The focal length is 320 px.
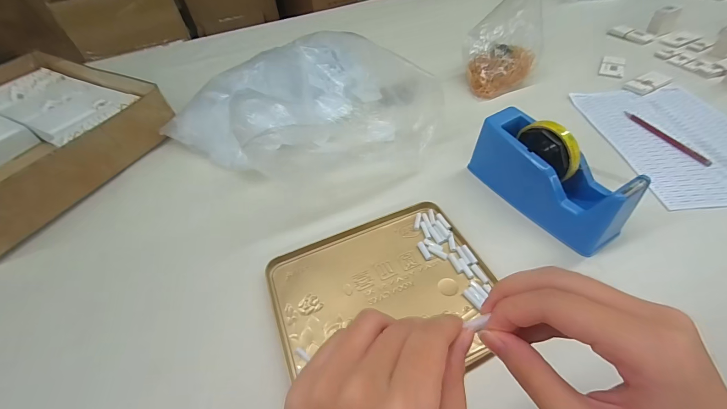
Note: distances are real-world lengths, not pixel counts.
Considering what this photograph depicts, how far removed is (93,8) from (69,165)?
53.46 inches

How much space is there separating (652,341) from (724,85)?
2.647ft

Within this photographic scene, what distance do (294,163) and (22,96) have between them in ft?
2.565

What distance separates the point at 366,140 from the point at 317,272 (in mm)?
268

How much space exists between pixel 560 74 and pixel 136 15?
5.815 feet

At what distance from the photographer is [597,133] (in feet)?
1.775

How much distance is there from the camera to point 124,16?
1.440 meters

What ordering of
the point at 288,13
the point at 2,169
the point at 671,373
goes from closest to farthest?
the point at 671,373, the point at 2,169, the point at 288,13

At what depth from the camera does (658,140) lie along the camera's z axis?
20.09 inches

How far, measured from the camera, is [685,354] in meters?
0.110

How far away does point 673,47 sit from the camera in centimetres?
70.0

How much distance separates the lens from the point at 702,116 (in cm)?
54.2

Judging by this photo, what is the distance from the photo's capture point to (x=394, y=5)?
4.130 ft

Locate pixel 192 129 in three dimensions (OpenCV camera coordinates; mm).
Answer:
(-312, -138, 577)

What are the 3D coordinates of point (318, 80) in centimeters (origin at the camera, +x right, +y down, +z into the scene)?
(-8.6, -23.4, 59.8)

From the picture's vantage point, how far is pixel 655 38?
743 millimetres

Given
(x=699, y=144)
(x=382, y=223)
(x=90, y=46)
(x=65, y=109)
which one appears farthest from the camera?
(x=90, y=46)

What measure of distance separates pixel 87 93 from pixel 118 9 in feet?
3.210

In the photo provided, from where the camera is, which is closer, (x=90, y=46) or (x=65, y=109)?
(x=65, y=109)

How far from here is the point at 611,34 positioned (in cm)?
78.2

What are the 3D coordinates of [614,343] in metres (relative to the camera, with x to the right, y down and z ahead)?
(0.095, 0.053, 0.120)

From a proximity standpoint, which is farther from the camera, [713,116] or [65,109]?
[65,109]

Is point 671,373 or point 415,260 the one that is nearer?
point 671,373
